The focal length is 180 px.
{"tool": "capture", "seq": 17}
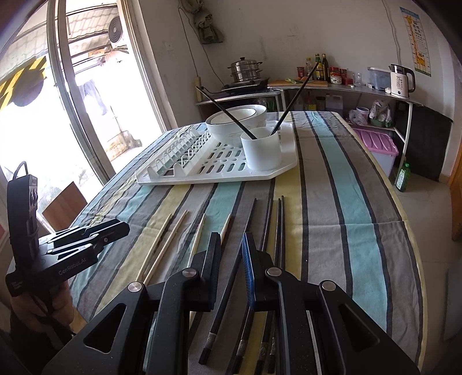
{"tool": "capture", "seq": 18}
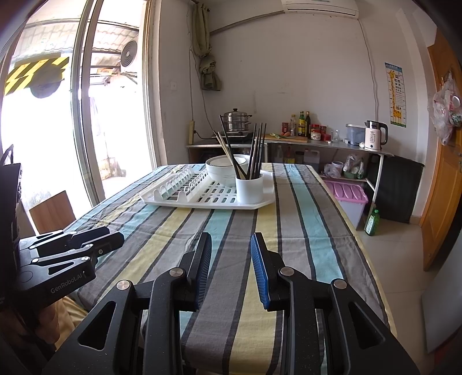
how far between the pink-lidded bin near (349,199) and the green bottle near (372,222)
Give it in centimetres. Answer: roughly 33.0 cm
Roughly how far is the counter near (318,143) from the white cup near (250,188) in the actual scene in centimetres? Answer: Straight line: 114.3 cm.
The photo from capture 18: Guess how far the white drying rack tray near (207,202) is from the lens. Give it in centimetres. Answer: Depth: 45.0 cm.
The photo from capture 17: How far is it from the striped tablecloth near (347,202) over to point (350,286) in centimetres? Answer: Close to 12.9 cm.
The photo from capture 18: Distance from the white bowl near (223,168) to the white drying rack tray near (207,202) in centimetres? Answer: Estimated: 10.7 cm.
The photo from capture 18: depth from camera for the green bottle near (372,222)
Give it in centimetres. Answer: Maybe 114.3 cm.
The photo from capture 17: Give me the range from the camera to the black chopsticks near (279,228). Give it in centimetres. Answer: It's about 22.0 cm away.
